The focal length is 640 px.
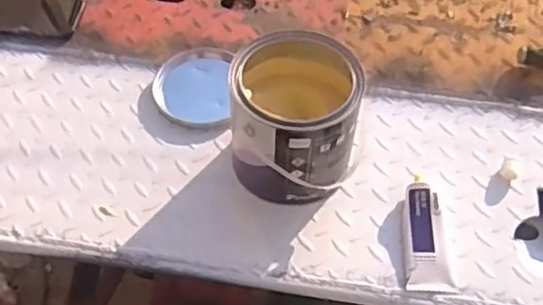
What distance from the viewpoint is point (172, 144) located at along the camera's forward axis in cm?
84.2

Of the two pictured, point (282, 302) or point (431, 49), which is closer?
point (431, 49)

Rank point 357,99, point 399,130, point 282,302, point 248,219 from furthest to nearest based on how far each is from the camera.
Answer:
1. point 282,302
2. point 399,130
3. point 248,219
4. point 357,99

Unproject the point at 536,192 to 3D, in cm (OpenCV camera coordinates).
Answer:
(33.4, 5.1, 80.6)

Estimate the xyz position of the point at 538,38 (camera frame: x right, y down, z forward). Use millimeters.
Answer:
(402, -172, 958)

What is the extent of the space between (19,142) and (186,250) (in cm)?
27.4

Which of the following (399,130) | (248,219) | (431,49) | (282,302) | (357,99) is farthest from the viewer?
(282,302)

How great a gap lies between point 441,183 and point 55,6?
2.069 ft

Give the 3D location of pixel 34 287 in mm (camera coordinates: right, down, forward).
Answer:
(-627, 356, 1704)

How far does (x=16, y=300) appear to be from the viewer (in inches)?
66.09

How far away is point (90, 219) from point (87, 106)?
18.2 cm

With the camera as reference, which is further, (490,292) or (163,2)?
(163,2)

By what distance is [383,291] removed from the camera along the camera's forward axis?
724 millimetres

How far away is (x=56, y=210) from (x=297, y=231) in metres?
0.294

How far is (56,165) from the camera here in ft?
2.674

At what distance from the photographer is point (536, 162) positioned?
0.832m

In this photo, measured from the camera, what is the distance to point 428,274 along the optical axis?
72.8 cm

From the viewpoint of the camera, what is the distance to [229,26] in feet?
3.195

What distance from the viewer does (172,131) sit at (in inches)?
33.73

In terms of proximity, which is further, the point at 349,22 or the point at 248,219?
the point at 349,22

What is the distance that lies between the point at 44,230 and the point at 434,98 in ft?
1.776

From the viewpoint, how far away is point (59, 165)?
81.5cm

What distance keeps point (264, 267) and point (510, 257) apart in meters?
0.289
